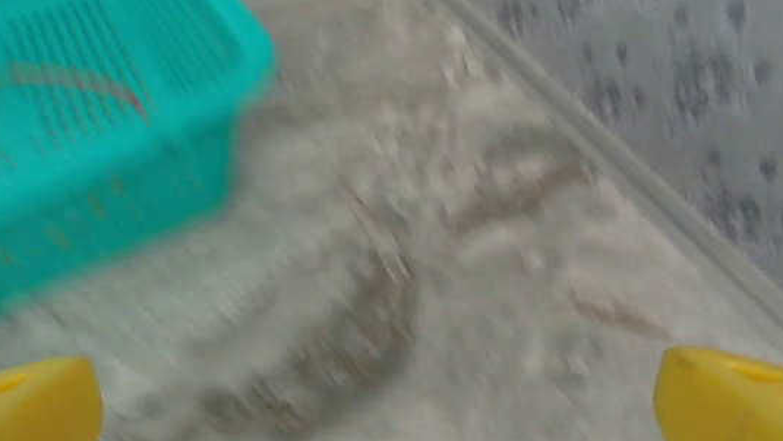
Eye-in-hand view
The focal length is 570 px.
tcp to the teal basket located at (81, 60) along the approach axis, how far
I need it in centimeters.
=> 33.2
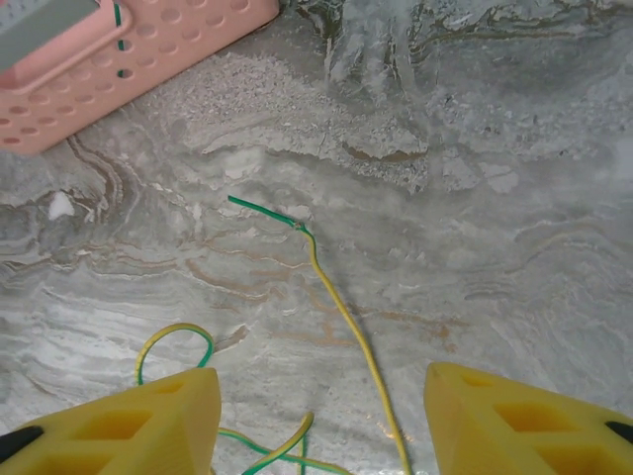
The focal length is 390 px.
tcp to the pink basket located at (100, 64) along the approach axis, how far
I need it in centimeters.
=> 14.0
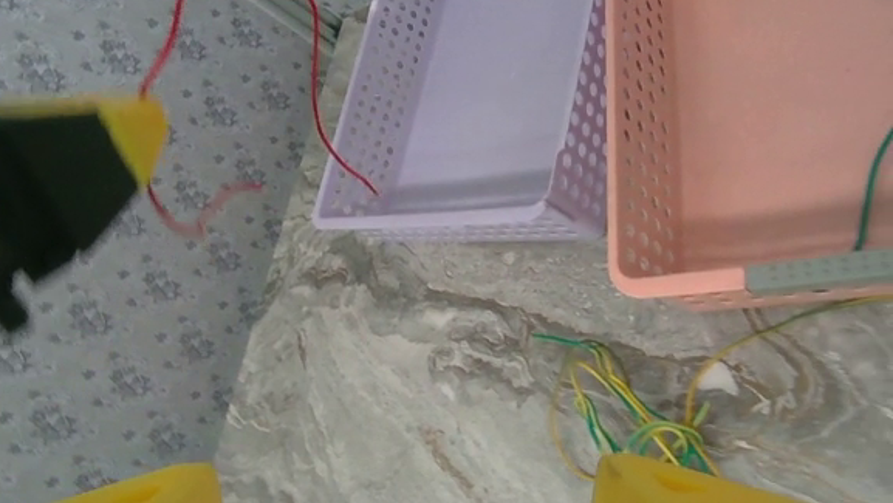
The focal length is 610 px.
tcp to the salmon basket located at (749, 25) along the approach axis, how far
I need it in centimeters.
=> 34.7
